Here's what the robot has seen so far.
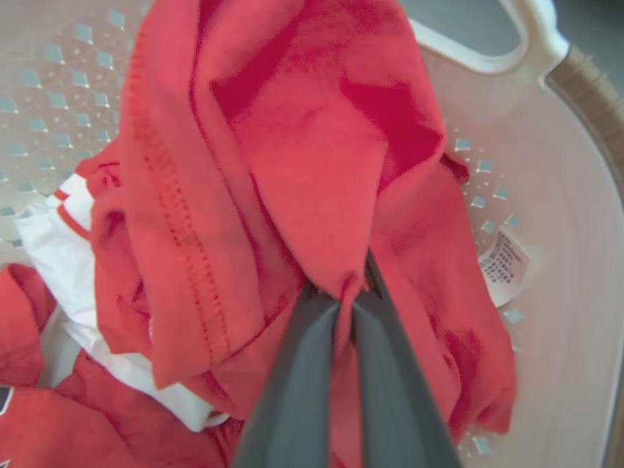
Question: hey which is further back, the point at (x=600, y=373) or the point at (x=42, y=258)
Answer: The point at (x=42, y=258)

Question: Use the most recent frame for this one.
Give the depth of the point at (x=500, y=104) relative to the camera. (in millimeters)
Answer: 103 millimetres

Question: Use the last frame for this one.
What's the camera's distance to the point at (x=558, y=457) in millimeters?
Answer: 89 millimetres

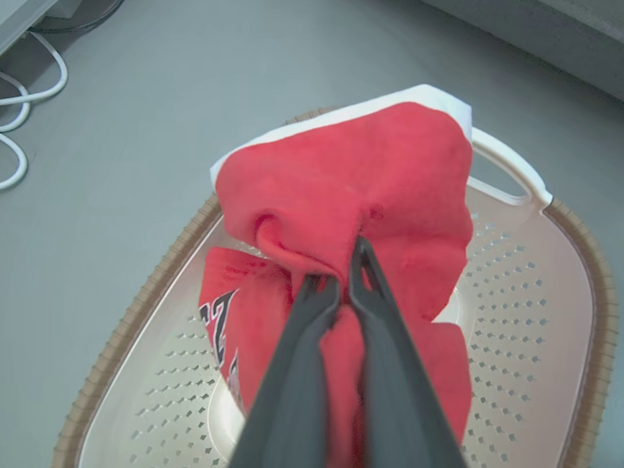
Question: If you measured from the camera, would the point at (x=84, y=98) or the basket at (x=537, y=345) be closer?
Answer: The basket at (x=537, y=345)

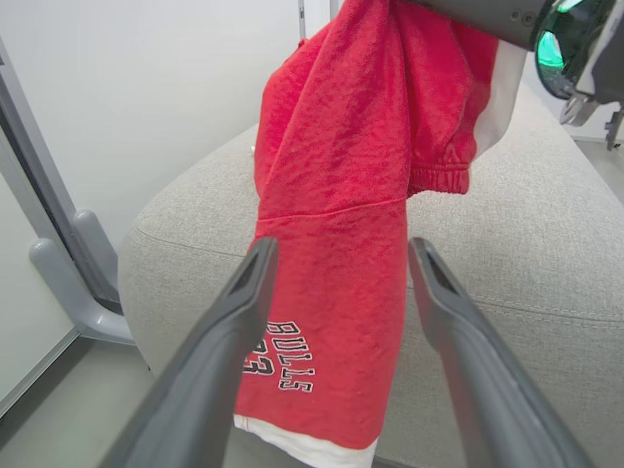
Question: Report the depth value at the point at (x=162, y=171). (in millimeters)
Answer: 745 millimetres

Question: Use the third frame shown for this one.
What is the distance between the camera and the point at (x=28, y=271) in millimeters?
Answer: 517 millimetres

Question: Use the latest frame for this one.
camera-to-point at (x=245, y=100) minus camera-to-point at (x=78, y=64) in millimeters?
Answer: 459 millimetres

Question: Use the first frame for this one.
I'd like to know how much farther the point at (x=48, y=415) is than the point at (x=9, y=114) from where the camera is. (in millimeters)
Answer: 21 millimetres

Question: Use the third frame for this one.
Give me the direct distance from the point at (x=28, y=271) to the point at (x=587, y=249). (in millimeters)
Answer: 683 millimetres

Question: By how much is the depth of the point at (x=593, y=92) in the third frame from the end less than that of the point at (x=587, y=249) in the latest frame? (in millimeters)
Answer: 174 millimetres

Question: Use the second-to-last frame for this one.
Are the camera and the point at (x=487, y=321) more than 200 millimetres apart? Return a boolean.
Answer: True

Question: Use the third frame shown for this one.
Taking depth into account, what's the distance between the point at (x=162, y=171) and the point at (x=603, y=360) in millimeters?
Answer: 772 millimetres

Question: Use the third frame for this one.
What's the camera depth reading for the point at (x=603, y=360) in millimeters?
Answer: 218 millimetres

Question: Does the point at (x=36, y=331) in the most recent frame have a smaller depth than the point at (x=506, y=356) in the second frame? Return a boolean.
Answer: False

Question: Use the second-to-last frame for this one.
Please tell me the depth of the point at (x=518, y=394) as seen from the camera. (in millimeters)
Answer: 208 millimetres

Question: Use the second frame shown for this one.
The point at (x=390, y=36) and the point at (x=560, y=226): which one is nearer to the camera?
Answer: The point at (x=560, y=226)

